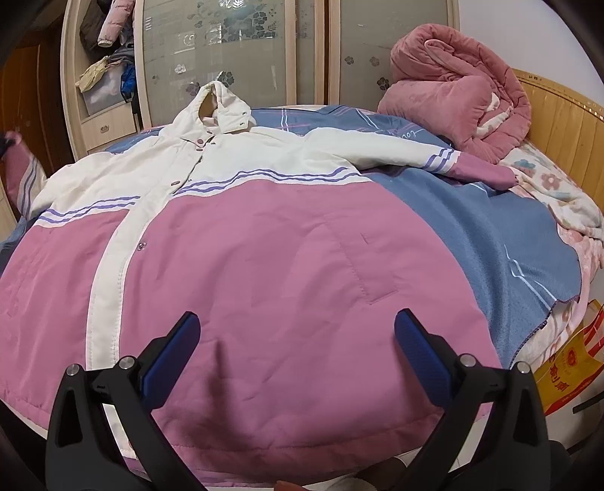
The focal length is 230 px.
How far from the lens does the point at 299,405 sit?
10.7 centimetres

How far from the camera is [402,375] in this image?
109 mm

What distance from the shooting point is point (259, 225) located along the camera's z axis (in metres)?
0.181

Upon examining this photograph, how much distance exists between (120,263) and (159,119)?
117.2cm

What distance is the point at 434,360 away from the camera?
70 millimetres

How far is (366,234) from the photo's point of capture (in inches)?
7.12

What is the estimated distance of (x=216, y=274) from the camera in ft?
0.496

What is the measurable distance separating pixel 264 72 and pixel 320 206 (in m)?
1.067

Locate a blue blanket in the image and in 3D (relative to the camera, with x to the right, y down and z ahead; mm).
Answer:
[472, 227], at (190, -21, 203)

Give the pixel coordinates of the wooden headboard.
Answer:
(559,125)

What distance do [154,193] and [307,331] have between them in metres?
0.267

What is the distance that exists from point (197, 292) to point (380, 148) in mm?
346

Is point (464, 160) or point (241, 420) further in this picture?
point (464, 160)

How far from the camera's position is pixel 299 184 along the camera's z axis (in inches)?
9.79

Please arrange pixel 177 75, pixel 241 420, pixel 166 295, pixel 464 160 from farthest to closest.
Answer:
pixel 177 75, pixel 464 160, pixel 166 295, pixel 241 420

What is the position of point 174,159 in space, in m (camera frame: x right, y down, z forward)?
(-0.240, -0.168, 0.381)

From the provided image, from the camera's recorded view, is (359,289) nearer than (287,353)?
No

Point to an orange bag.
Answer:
(566, 371)

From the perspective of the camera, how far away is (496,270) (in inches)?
6.27

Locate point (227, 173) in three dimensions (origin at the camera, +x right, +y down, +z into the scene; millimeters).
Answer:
(-100, -102, 305)

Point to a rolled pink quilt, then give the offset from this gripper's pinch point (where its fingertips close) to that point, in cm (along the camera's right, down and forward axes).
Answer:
(452, 95), offset (48.7, -51.5, 36.9)
